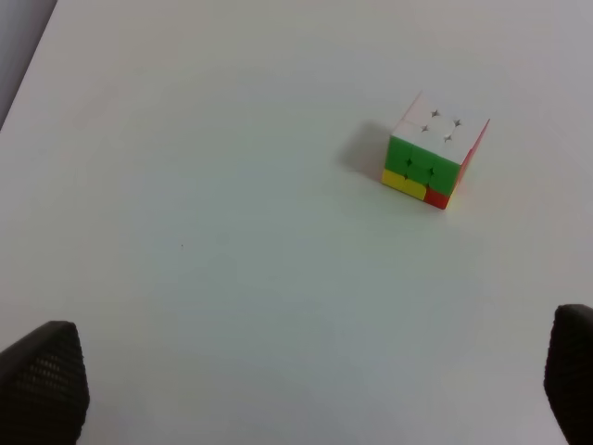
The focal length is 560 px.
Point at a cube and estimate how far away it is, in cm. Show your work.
Pixel: (433, 141)
Opposite edges: (411, 195), (449, 108)
Size in pixels = sqrt((449 - 411)^2 + (195 - 108)^2) = 95 px
Physical size ≈ 6.9 cm
Depth = focal length * physical size / size in pixels = 560 * 6.9 / 95 = 40.7 cm
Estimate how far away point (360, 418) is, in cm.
34.6
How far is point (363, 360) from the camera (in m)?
0.366
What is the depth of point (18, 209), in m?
0.426
